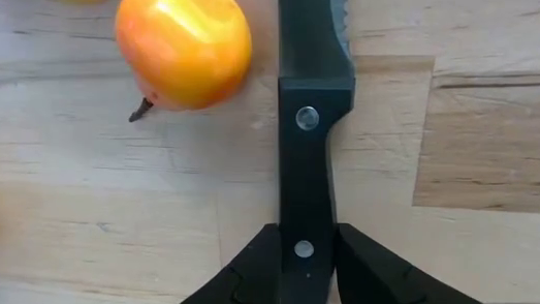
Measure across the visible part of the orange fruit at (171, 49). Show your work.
Physical span ≈ 2.8 cm
Endpoints: (123, 57), (250, 36)
Span in pixels = sqrt((250 - 123)^2 + (57 - 36)^2) = 129 px
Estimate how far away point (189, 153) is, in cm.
10.6
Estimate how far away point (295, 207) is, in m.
0.094
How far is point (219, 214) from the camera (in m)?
0.113
